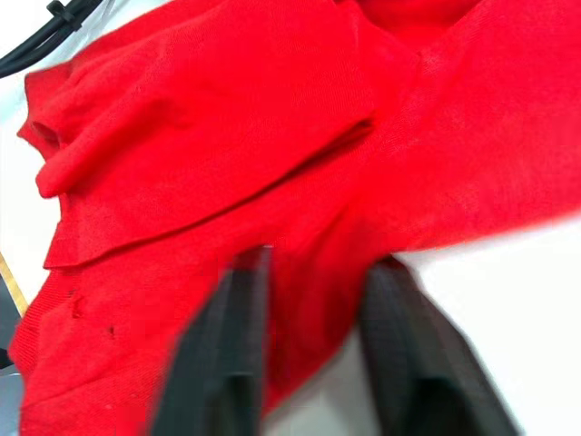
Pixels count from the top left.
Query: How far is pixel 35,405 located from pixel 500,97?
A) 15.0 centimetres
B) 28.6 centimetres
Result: A
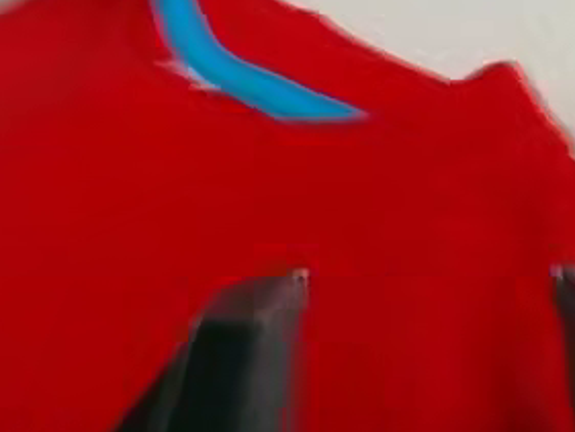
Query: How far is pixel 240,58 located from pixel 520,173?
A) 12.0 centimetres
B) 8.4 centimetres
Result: B
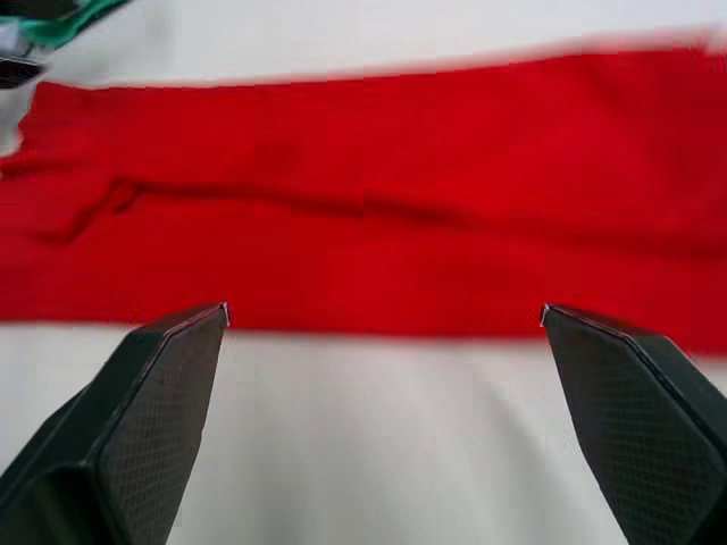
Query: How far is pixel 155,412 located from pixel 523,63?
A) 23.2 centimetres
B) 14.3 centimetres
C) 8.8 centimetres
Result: A
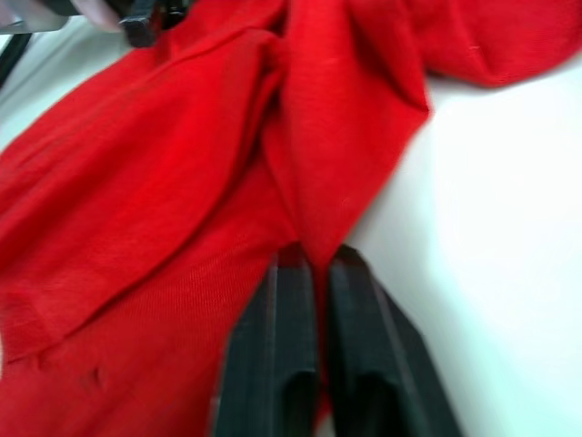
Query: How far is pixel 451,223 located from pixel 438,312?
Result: 2.5 centimetres.
